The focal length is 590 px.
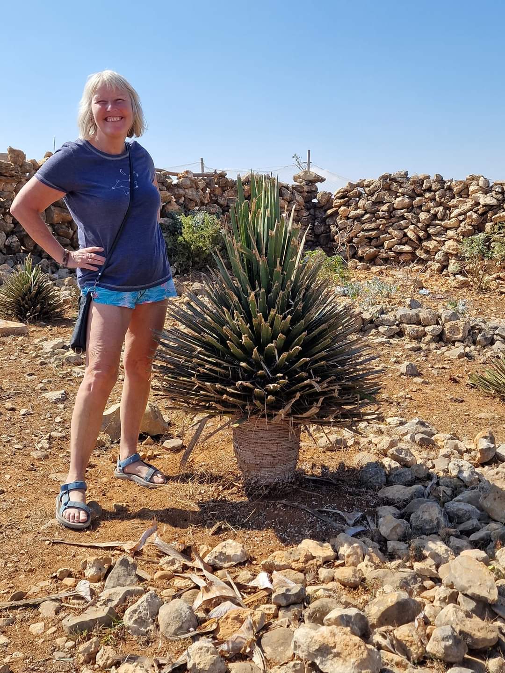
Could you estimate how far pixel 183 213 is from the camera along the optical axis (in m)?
12.6

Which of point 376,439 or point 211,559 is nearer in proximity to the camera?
point 211,559

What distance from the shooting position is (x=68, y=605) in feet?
7.54

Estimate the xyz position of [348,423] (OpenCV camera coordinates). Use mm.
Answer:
(451, 411, 2789)

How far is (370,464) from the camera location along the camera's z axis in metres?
3.32

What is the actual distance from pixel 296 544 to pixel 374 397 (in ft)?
2.62

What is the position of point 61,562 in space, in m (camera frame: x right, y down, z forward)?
(-0.84, 0.99, 2.60)

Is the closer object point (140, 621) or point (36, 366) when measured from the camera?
point (140, 621)

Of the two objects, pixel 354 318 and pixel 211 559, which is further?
pixel 354 318

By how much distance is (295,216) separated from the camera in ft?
49.4

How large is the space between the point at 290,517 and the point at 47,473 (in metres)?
1.61

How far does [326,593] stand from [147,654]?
68cm

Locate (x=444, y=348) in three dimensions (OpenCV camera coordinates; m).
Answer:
(2.06, 0.13, 6.35)

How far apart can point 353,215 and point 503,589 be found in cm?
1248

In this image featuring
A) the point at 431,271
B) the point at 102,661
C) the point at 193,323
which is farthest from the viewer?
the point at 431,271

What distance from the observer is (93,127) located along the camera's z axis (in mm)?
2936

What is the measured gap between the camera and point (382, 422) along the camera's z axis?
4.31m

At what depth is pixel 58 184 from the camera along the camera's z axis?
9.36 feet

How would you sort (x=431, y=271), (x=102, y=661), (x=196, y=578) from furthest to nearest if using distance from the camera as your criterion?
1. (x=431, y=271)
2. (x=196, y=578)
3. (x=102, y=661)

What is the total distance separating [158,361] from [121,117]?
1.22 metres

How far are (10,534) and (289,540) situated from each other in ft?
4.38

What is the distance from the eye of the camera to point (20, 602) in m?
2.31

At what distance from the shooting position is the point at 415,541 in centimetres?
255
